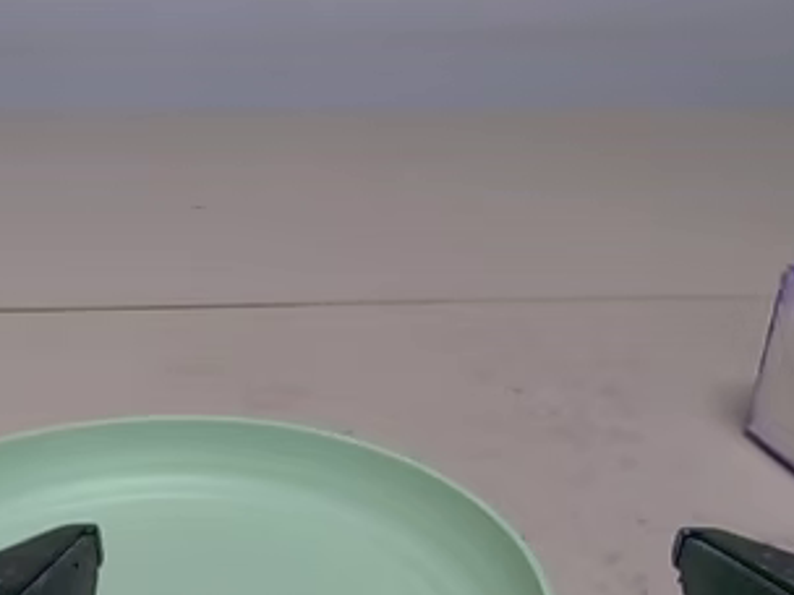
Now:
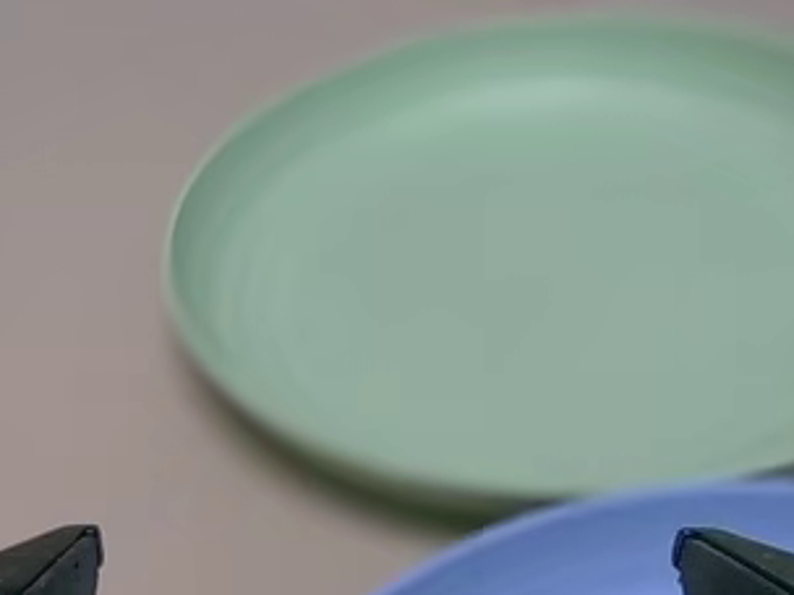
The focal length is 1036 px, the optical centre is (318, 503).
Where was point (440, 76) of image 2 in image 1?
[106, 456]
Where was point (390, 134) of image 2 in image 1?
[42, 505]
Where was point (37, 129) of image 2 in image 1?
out of view
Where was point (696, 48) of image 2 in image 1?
[345, 458]
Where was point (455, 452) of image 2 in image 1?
out of view
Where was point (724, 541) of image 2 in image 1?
on the gripper
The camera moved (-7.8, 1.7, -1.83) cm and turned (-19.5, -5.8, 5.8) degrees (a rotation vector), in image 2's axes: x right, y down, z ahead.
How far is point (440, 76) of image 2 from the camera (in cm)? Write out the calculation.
Match in image 1: (106, 456)
Lens distortion: small
Corrected for the turn = (106, 456) rotated by (19.5, 5.8, -5.8) degrees = (180, 105)
Parallax in x = 180 - 440 = -260 px
Pixels from centre = 180 - 318 = -138 px
Depth = (focal length × move right - pixels from centre × move ahead) / parallax = (1036 × (-7.8) - (-138) × (-1.83)) / (-260) = (-8080.8 - 252.54) / (-260) = -8333.34 / (-260) = 32.1 cm
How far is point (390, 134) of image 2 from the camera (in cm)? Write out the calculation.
Match in image 1: (42, 505)
Lens distortion: small
Corrected for the turn = (42, 505) rotated by (19.5, 5.8, -5.8) degrees = (124, 167)
Parallax in x = 124 - 390 = -266 px
Pixels from centre = 124 - 318 = -194 px
Depth = (focal length × move right - pixels from centre × move ahead) / parallax = (1036 × (-7.8) - (-194) × (-1.83)) / (-266) = (-8080.8 - 355.02) / (-266) = -8435.82 / (-266) = 31.7 cm
